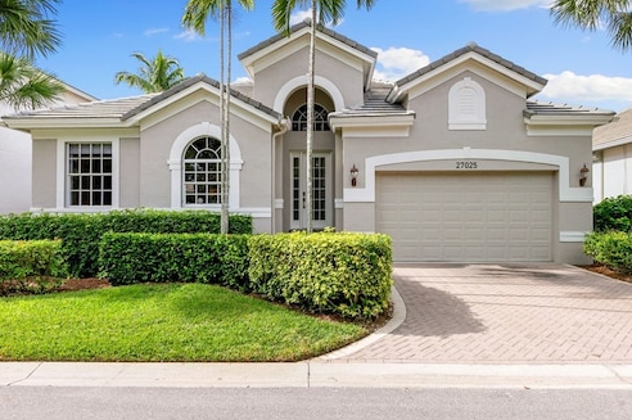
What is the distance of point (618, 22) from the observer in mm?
12691

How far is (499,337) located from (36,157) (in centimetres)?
1370

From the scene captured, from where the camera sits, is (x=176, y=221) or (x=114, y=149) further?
(x=114, y=149)

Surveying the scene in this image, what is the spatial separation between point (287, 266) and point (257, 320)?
119 cm

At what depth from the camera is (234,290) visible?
28.7ft

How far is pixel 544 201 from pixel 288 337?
10.2 metres

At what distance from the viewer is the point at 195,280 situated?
9.05m

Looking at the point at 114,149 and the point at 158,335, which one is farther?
the point at 114,149

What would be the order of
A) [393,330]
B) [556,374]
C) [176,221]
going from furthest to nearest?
1. [176,221]
2. [393,330]
3. [556,374]

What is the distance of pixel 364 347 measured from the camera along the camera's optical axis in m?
6.27

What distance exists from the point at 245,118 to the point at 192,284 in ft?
18.7

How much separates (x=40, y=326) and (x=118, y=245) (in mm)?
2775

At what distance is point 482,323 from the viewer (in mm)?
7324

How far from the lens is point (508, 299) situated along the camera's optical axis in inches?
348

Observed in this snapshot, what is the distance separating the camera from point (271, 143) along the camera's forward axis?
42.2 ft

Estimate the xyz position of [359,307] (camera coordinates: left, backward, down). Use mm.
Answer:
(-699, -7193, 1579)

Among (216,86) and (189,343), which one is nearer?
(189,343)

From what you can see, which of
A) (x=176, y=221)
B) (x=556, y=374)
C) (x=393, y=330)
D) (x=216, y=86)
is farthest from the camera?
(x=216, y=86)

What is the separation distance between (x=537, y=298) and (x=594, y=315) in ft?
4.01

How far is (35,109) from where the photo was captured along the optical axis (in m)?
15.5

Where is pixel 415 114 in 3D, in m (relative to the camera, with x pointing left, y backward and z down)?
(-2.93, -13.01, -2.79)

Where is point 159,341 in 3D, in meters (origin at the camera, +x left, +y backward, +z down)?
(2.15, -6.17, 1.81)

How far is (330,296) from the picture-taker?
23.7 feet
